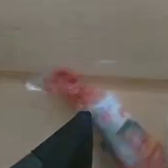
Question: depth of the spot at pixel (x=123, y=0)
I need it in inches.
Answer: 4.5

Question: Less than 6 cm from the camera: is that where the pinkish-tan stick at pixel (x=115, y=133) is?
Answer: no

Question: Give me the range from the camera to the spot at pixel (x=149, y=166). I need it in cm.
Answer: 11.6

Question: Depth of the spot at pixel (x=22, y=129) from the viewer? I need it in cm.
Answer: 12.8

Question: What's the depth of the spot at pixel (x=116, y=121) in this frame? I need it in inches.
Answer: 4.5

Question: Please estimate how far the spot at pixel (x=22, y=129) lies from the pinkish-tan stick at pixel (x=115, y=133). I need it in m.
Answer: 0.037

